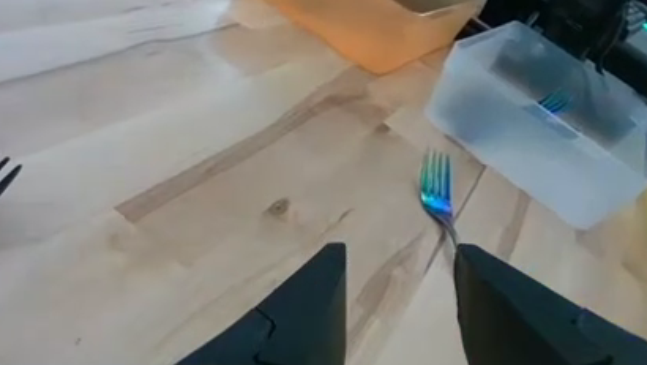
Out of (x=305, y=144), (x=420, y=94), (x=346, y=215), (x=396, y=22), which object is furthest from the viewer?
(x=420, y=94)

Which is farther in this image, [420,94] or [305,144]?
[420,94]

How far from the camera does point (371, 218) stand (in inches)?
11.88

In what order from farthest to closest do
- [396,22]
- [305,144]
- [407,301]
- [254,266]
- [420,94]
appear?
[420,94] → [396,22] → [305,144] → [407,301] → [254,266]

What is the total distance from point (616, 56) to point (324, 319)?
1.057 m

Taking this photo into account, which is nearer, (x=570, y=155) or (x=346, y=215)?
(x=346, y=215)

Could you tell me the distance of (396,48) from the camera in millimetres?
449

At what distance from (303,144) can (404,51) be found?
191 millimetres

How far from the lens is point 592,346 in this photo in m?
0.062

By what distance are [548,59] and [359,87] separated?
31.0cm

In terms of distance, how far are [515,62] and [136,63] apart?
47.0 centimetres

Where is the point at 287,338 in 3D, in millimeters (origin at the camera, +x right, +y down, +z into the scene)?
(-4, 20, 66)

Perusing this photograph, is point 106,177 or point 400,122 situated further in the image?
point 400,122

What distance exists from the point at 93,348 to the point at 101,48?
202mm

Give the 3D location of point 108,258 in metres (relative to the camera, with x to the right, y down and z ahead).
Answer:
(-0.086, 0.030, 0.211)

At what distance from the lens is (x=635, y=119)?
1.762 ft

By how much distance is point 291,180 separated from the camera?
0.297 metres

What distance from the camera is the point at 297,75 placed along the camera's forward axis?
0.398 metres

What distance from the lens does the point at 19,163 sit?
0.750 ft

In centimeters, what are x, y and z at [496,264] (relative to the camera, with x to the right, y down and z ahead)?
(3.2, 1.5, 9.2)

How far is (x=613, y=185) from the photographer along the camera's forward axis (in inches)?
14.56

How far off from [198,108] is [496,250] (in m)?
0.210

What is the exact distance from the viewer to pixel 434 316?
261 millimetres
